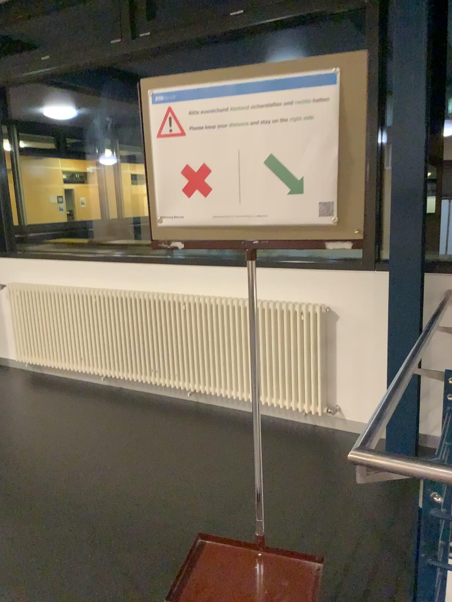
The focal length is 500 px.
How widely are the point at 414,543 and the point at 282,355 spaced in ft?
7.04

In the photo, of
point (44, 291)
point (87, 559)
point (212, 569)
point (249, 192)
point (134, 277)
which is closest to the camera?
point (249, 192)

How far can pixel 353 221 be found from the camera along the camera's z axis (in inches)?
40.6

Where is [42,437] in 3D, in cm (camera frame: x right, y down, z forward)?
(-121, 95, 333)

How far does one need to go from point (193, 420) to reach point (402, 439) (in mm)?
1412

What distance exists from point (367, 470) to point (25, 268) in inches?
159

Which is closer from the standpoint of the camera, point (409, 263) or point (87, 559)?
point (87, 559)

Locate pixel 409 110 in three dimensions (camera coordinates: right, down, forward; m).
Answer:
(0.95, -0.95, 2.59)

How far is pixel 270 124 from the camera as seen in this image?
1040mm

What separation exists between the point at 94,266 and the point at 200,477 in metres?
2.09

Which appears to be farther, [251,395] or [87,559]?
[251,395]

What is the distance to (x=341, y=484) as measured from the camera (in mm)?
2660

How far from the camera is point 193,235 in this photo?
3.81 feet

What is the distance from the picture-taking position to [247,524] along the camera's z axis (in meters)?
2.40

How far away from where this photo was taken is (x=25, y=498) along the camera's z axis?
2.64m

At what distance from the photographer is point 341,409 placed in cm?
332

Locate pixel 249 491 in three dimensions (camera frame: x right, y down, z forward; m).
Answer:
(0.13, 1.04, 2.64)

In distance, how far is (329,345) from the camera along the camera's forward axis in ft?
10.8

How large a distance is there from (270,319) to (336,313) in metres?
0.43

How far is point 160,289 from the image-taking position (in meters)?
3.78

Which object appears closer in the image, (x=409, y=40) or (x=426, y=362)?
(x=426, y=362)

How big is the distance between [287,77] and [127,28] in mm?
3023

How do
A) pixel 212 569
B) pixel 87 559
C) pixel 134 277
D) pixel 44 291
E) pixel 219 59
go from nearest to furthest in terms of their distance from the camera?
pixel 212 569, pixel 87 559, pixel 219 59, pixel 134 277, pixel 44 291
